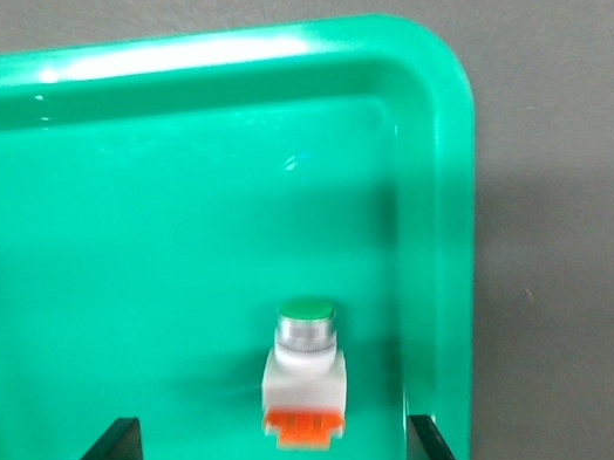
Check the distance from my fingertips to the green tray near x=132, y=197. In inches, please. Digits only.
4.9
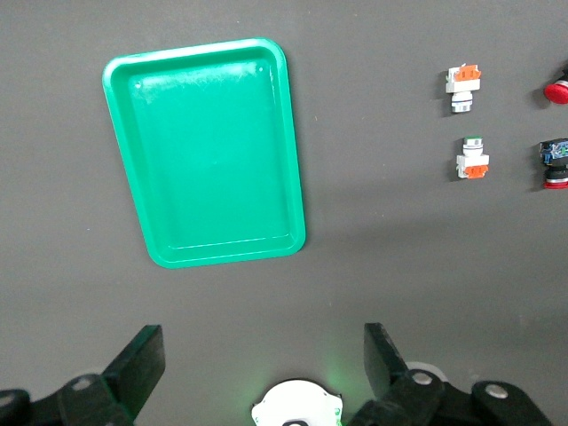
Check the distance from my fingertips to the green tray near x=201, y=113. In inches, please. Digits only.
17.4
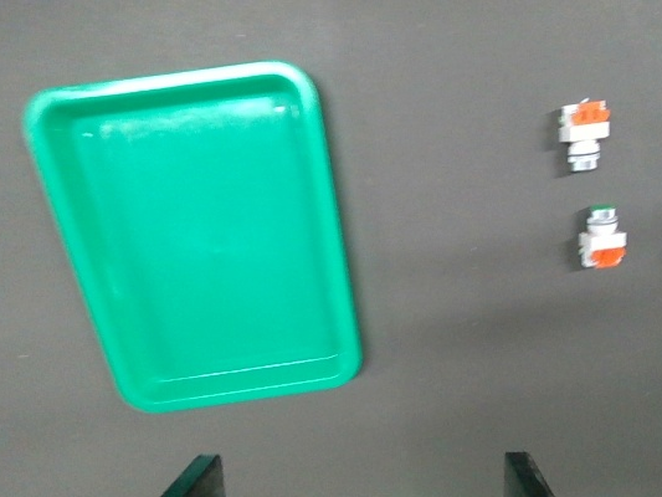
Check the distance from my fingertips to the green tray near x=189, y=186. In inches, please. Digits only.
16.3
